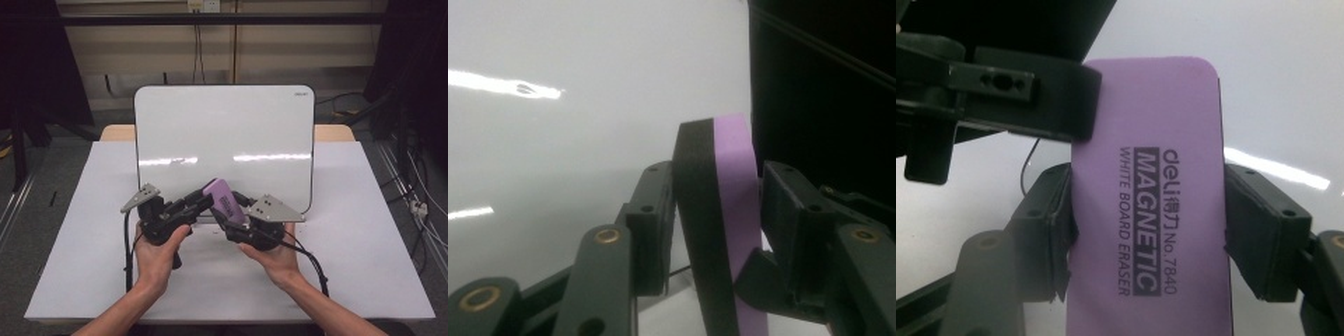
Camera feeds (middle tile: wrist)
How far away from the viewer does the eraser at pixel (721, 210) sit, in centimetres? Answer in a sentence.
The camera is separated from the eraser at pixel (721, 210) by 11.1 cm.
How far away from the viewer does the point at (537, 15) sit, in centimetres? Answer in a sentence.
The camera is separated from the point at (537, 15) by 16.7 cm.
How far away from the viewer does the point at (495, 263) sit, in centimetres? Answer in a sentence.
The camera is separated from the point at (495, 263) by 14.8 cm.
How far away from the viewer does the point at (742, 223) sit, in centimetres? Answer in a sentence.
The camera is separated from the point at (742, 223) by 11.3 cm.
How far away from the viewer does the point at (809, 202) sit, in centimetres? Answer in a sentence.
The camera is separated from the point at (809, 202) by 7.4 cm.
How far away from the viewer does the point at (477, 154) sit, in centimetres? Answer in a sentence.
The camera is separated from the point at (477, 154) by 14.4 cm.
